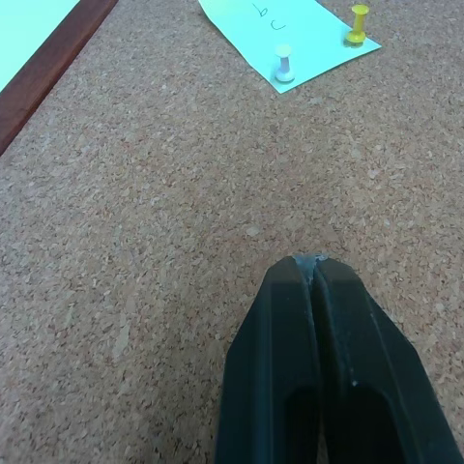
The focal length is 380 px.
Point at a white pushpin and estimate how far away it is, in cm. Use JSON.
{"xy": [285, 74], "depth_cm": 14.8}
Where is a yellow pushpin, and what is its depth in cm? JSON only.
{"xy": [356, 36], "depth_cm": 15.6}
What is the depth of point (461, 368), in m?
0.09
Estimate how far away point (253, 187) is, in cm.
12.2
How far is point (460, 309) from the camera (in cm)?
9.7
